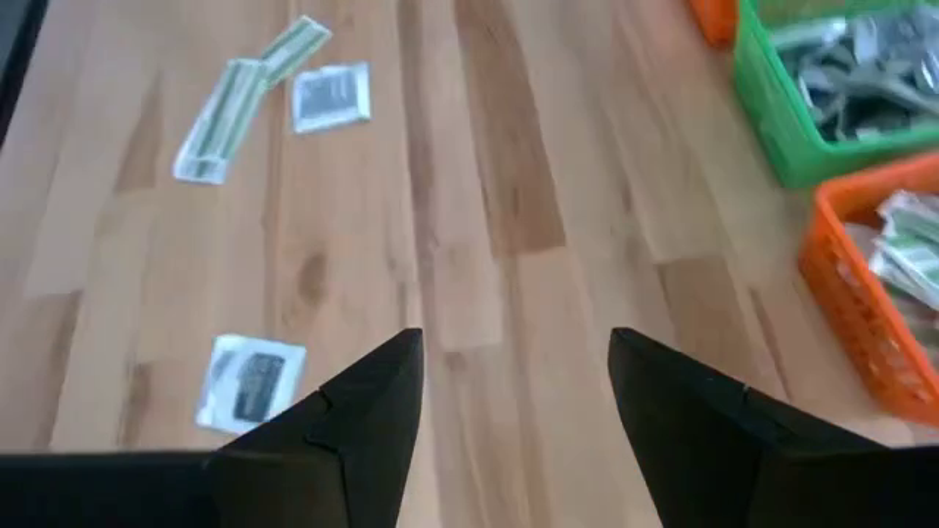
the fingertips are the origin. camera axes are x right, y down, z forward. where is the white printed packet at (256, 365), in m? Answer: -0.137, 0.040, 0.159
